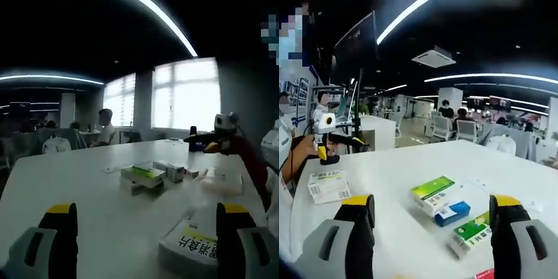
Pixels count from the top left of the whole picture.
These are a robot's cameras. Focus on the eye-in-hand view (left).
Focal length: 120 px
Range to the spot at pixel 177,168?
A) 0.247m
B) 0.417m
B)
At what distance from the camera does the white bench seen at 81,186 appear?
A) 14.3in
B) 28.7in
A)
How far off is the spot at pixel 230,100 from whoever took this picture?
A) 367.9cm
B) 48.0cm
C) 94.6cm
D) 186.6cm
D)
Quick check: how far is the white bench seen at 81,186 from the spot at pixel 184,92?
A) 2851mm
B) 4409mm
A)
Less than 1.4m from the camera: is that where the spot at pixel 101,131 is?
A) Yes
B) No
B)
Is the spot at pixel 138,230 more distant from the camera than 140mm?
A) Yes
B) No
A)
